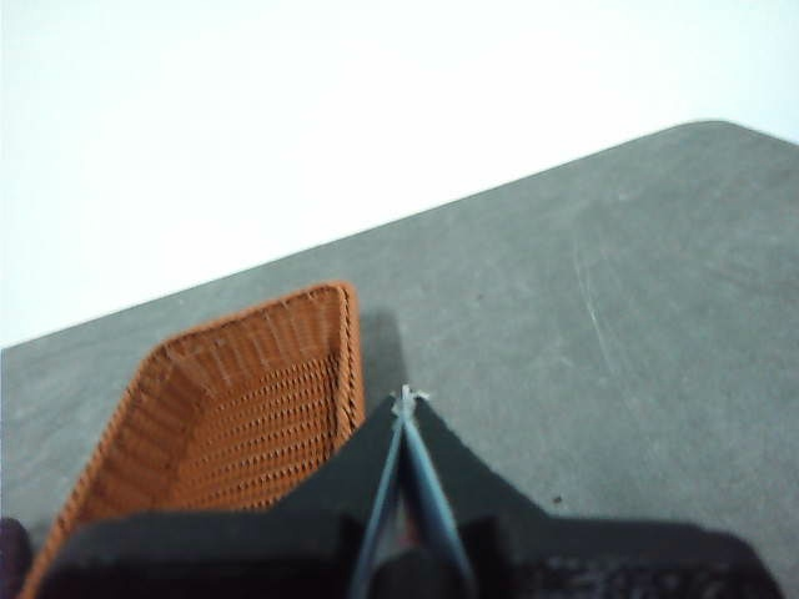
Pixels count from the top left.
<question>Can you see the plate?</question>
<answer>no</answer>
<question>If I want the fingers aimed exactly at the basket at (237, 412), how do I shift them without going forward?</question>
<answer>left: 14.2 cm; down: 18.7 cm</answer>
